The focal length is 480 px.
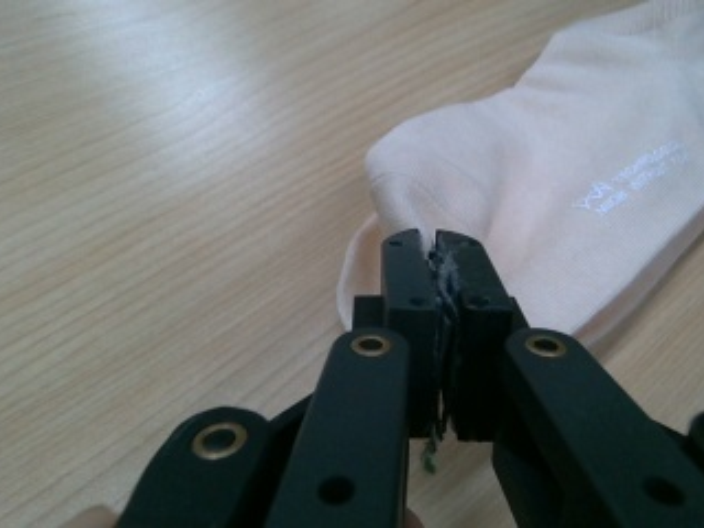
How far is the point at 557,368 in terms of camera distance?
0.067m

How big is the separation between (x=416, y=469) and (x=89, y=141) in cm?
16.1

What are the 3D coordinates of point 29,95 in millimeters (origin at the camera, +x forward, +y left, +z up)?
(197, 128, 67)

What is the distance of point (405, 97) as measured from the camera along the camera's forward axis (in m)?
0.189

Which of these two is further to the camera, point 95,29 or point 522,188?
point 95,29

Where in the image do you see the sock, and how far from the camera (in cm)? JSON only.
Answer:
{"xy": [595, 166], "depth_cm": 14.5}

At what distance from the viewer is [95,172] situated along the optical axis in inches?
6.78

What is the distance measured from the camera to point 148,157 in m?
0.175

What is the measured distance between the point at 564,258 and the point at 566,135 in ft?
0.186

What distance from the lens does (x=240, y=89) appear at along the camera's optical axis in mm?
195

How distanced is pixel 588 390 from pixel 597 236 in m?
0.077

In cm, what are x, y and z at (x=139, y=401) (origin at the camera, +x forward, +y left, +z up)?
(12.5, 5.4, -3.5)

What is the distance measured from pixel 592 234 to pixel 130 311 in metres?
0.132

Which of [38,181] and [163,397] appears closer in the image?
[163,397]

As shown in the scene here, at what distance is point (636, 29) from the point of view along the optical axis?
17.5 cm

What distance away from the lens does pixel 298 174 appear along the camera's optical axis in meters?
0.168

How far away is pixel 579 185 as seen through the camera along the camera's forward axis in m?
0.140

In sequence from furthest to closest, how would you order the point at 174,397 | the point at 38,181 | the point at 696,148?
1. the point at 38,181
2. the point at 696,148
3. the point at 174,397
